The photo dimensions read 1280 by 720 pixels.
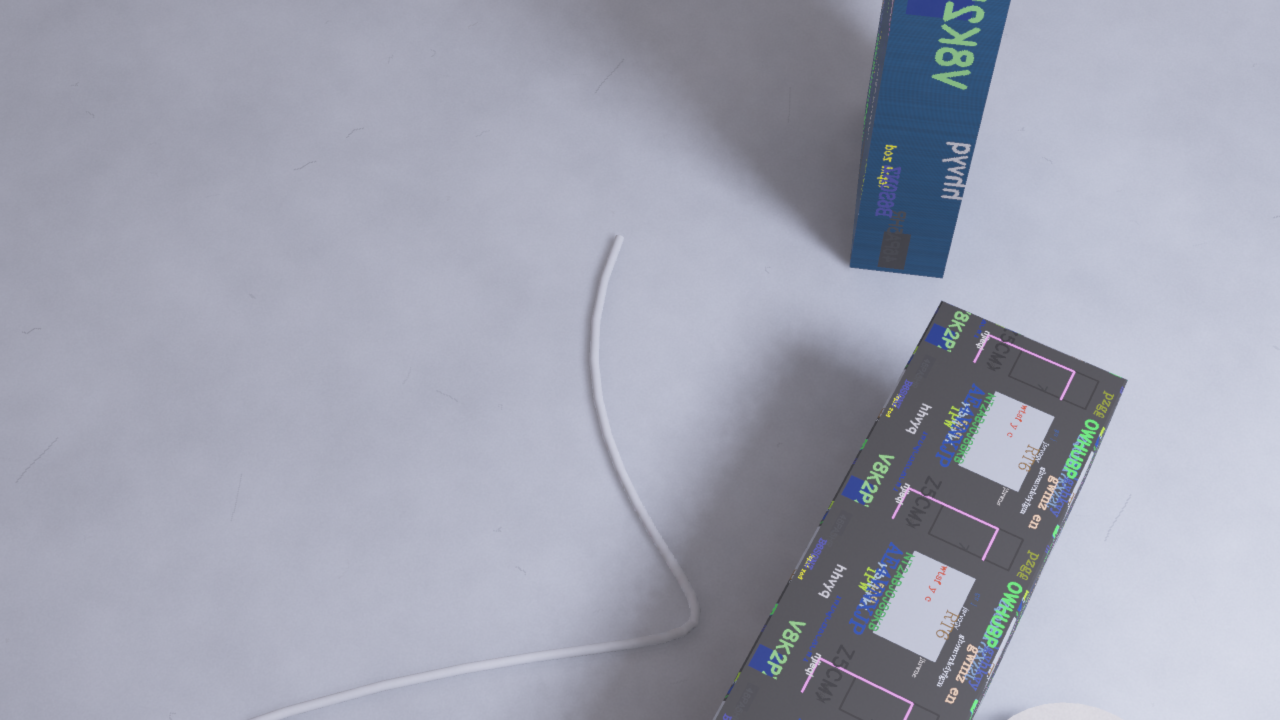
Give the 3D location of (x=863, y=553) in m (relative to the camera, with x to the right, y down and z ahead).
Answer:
(0.067, 0.058, 0.564)

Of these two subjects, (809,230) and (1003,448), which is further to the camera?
(809,230)

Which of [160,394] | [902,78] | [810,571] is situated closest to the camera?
[810,571]

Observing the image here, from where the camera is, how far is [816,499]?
0.652m

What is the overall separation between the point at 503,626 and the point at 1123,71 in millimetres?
344

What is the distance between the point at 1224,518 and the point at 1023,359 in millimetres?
108

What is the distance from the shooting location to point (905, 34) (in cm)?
59.5

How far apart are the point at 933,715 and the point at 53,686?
0.288 metres

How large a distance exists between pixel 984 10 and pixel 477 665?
0.873 feet

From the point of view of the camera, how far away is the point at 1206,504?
65.2cm

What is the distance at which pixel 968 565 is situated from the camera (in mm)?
562

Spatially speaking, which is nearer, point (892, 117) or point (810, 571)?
point (810, 571)

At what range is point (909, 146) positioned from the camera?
2.102 feet

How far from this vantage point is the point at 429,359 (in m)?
0.683

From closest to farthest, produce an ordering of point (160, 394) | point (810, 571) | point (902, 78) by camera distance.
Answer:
point (810, 571) < point (902, 78) < point (160, 394)

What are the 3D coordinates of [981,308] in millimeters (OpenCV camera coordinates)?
(127, -19, 696)

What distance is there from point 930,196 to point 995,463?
12.1 cm

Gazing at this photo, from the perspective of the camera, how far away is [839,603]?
0.555 metres

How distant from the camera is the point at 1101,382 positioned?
59.7cm

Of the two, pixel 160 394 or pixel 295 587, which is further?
pixel 160 394

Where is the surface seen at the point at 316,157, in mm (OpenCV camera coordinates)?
(-127, -79, 733)

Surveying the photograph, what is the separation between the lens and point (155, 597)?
631mm

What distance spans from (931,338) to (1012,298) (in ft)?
0.342
